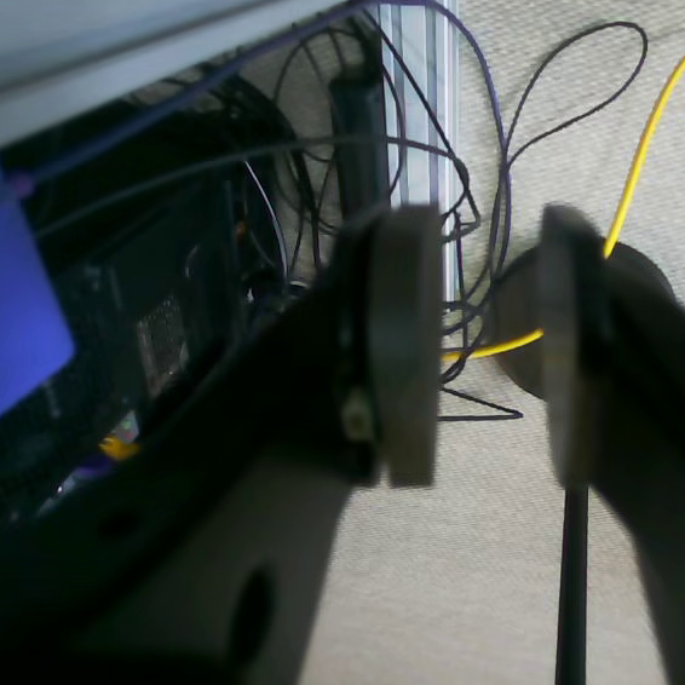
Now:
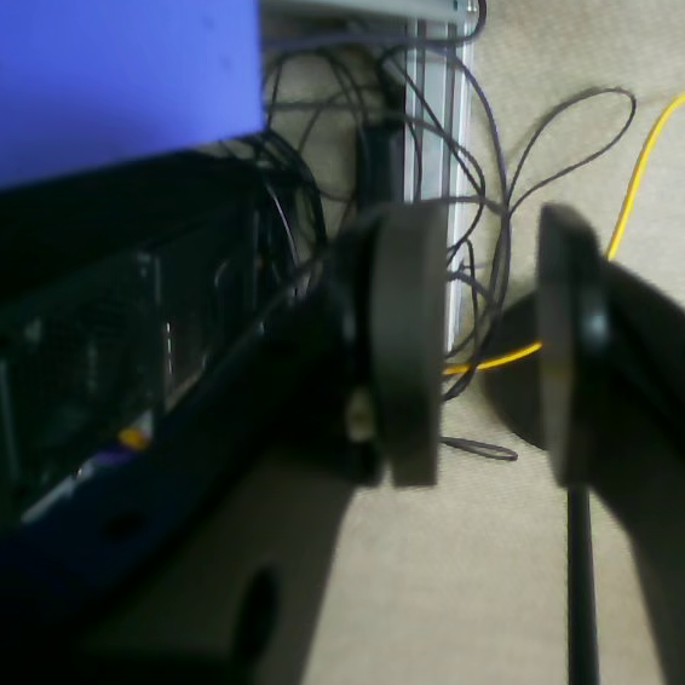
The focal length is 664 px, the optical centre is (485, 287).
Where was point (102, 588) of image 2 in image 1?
on the gripper
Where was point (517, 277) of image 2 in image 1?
[519, 231]
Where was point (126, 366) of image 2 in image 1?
[93, 381]
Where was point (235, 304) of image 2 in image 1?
[215, 281]
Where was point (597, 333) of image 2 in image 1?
on the gripper
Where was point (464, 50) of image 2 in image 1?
out of view
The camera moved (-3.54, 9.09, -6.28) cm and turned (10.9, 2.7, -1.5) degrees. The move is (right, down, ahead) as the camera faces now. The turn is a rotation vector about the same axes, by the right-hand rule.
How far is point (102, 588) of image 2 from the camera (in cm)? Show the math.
In image 1: it moves with the camera, so can't triangulate
Depth ≈ 5.0 cm
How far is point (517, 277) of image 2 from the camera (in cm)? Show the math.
In image 1: (519, 231)
Lens distortion: small
Corrected for the turn = (519, 231) rotated by (-10.9, -2.7, 1.5) degrees = (487, 358)
Parallax in y = 358 - 277 = 81 px
Pixels from centre = 358 - 287 = 71 px
Depth = (focal length * move down - pixels from centre * move ahead) / parallax = (664 * 9.09 - 71 * (-6.28)) / 81 = (6035.76 - (-445.88)) / 81 = 6481.64 / 81 = 80.0 cm
